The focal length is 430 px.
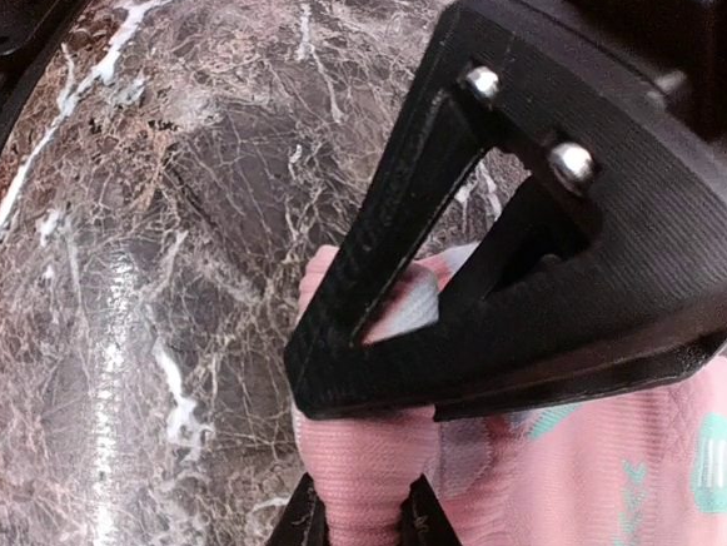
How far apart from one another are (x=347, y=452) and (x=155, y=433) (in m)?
0.054

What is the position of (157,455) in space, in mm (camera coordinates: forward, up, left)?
(95, -47, 53)

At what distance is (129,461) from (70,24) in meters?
0.186

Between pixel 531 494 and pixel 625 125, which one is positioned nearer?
pixel 625 125

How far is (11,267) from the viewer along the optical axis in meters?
0.101

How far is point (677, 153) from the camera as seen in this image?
0.107 ft

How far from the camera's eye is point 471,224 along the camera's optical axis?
14.8cm

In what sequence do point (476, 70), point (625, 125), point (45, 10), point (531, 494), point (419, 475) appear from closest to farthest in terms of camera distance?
point (625, 125), point (476, 70), point (419, 475), point (531, 494), point (45, 10)

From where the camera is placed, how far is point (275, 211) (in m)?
0.131

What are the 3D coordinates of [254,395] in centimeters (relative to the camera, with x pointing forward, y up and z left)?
(10.8, -3.2, 2.9)

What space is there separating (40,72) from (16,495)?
15.7 cm

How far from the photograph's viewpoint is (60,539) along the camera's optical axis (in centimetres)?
7.7

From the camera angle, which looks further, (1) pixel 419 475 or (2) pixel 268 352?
(2) pixel 268 352

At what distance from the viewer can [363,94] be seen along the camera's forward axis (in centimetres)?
16.1

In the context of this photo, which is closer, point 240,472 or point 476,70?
point 476,70

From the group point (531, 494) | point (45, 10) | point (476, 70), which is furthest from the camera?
point (45, 10)

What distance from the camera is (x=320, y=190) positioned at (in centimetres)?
13.8

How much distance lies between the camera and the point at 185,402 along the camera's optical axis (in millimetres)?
102

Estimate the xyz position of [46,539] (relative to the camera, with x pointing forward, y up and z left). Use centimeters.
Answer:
(7.6, -7.0, 8.3)

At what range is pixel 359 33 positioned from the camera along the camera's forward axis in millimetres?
179

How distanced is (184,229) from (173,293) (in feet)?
0.067

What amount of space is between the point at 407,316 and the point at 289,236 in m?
0.062

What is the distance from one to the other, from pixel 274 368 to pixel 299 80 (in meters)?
0.111
